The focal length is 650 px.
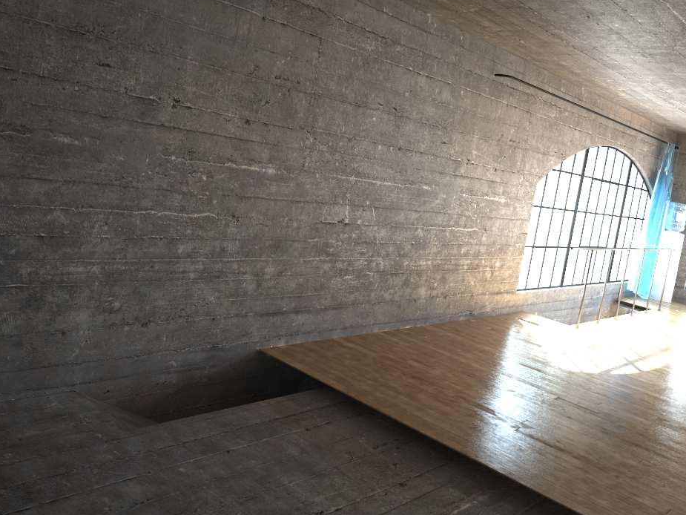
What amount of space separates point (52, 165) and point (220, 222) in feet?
3.48

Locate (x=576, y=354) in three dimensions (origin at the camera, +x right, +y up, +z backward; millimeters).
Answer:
(2004, -823, -5708)

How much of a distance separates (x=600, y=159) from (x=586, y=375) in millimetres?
26151

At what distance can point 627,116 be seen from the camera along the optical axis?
8.18 meters

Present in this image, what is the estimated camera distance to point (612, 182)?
842 centimetres

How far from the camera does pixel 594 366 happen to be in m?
5.42

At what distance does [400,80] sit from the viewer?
4786 millimetres

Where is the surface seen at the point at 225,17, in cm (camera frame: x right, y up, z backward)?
(-66, 134, -356)

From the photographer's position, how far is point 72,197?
3.20m

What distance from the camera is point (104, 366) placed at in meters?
3.58

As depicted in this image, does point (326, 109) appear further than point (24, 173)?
Yes

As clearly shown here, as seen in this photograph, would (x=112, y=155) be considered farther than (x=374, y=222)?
No

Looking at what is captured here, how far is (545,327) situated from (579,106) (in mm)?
2348

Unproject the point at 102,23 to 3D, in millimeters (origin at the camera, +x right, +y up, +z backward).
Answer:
(-1163, 1128, -3080)

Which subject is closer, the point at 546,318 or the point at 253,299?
the point at 253,299

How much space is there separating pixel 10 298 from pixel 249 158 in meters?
1.50

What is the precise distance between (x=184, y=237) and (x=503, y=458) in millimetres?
2064

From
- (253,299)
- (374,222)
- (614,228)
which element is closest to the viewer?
(253,299)

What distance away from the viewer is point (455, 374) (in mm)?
4576

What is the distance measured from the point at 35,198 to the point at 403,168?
9.13 ft

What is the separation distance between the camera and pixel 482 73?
5.56m

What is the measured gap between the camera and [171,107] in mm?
3467

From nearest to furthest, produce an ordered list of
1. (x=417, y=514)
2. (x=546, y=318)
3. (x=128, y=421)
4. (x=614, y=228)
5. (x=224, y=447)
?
(x=417, y=514) → (x=224, y=447) → (x=128, y=421) → (x=546, y=318) → (x=614, y=228)
